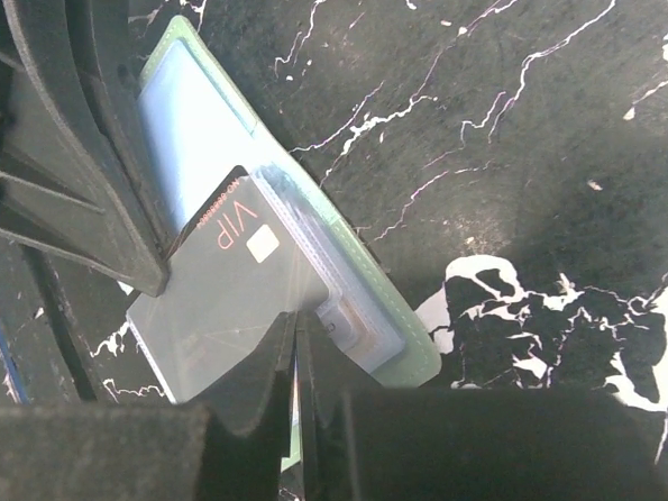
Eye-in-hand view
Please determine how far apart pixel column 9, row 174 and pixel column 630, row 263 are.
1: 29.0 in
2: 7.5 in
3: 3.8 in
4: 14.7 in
2
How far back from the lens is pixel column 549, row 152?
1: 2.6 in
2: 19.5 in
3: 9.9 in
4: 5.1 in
4
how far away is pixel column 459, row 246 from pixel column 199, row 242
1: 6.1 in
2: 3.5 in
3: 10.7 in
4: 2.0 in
2
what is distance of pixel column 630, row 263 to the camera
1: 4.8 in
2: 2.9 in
1
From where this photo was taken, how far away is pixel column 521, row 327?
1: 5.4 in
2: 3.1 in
1
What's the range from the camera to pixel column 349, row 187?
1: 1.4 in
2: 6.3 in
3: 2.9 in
2
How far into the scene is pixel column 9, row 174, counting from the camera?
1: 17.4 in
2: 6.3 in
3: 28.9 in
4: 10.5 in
2
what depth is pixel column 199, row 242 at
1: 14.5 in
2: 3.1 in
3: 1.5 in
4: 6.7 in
4
